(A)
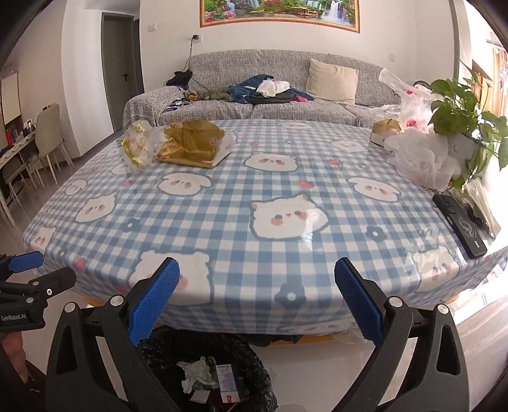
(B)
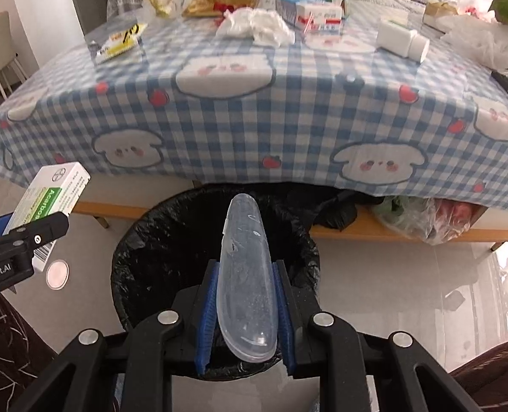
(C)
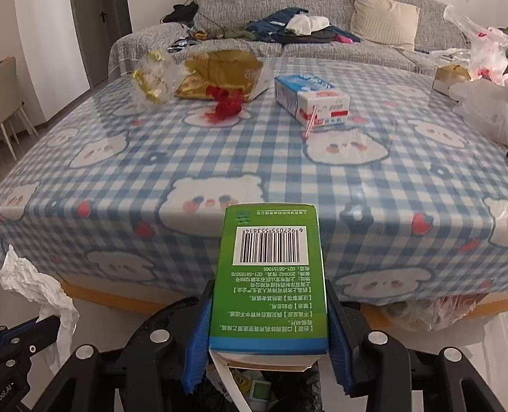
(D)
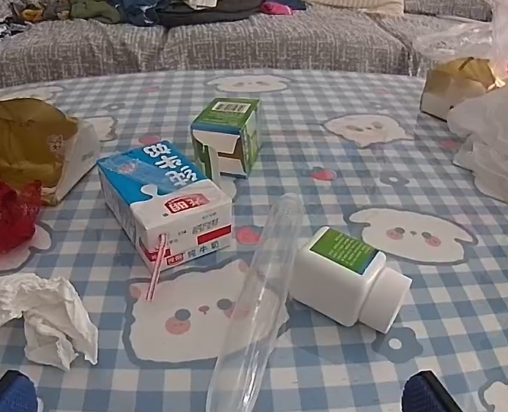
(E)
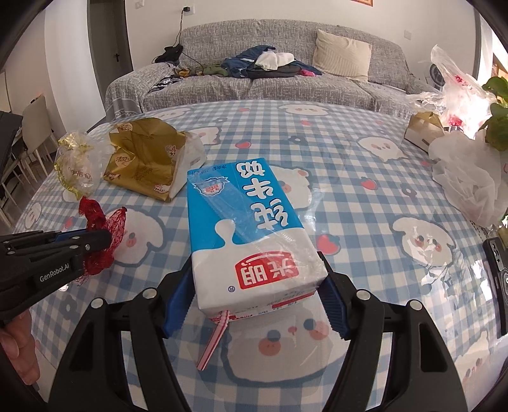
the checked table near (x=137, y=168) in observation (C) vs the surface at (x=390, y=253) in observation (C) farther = checked table near (x=137, y=168) in observation (C)
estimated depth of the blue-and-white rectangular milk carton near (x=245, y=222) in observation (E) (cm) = 11.0
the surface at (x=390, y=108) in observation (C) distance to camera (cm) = 37.5
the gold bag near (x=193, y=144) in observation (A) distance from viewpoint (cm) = 39.3
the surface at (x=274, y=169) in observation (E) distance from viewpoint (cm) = 24.5
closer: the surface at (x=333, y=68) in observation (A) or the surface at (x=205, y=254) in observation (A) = surface at (x=205, y=254) in observation (A)
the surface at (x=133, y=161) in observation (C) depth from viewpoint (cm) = 30.2
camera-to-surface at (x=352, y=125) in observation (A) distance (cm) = 105.7
